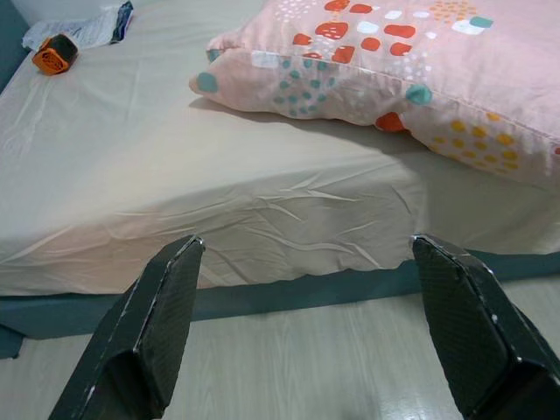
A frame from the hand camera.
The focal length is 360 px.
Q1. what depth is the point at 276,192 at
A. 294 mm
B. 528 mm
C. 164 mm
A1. B. 528 mm

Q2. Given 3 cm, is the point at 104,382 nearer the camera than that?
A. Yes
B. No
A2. B. No

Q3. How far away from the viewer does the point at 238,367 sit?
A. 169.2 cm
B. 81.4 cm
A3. B. 81.4 cm

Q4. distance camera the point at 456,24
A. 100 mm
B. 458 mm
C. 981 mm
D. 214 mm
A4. B. 458 mm

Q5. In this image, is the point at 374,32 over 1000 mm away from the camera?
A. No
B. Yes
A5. A. No

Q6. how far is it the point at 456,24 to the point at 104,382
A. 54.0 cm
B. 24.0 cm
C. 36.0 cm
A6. A. 54.0 cm

